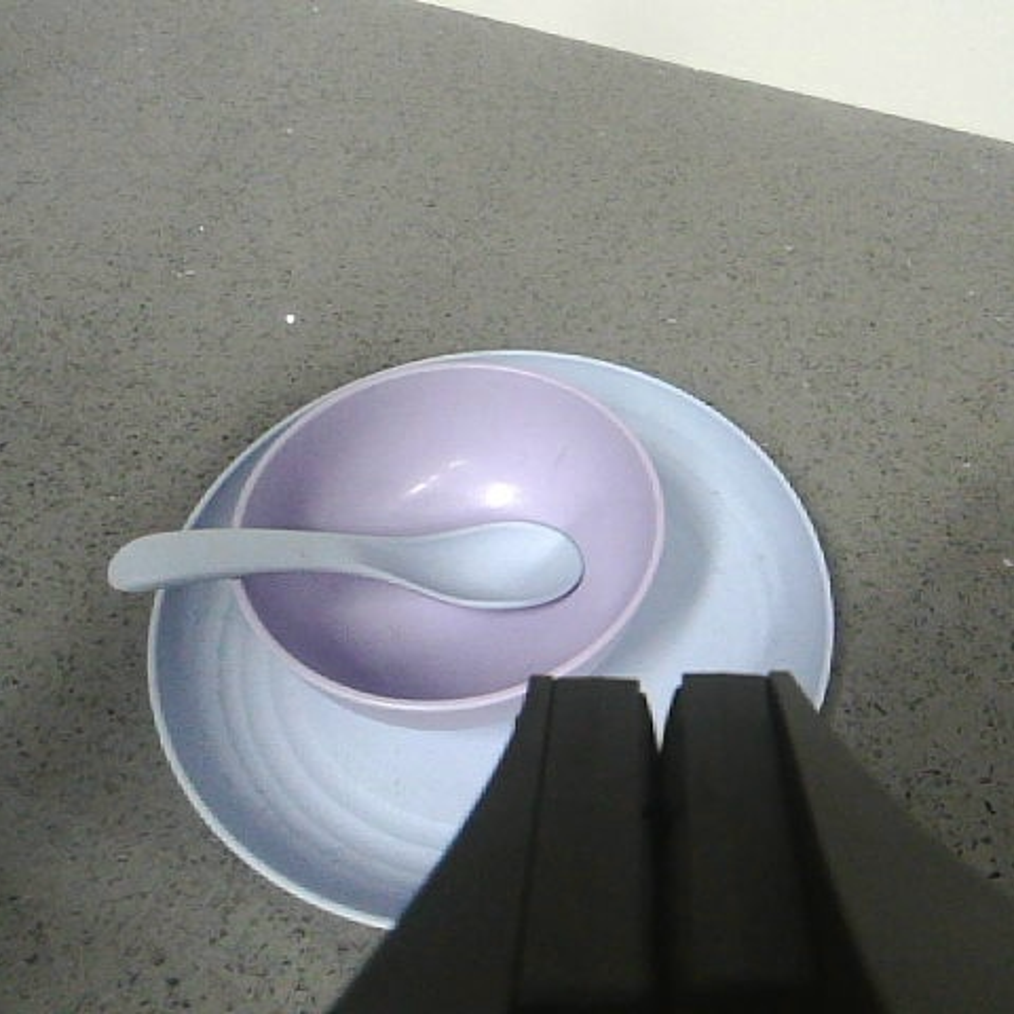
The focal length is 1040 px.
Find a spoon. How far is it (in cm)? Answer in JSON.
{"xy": [501, 565], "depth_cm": 37.4}
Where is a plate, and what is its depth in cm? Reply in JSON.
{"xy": [343, 803], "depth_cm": 32.3}
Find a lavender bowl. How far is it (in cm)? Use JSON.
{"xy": [417, 448], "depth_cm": 38.0}
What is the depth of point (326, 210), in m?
0.516
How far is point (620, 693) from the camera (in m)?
0.106
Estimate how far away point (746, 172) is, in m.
0.560
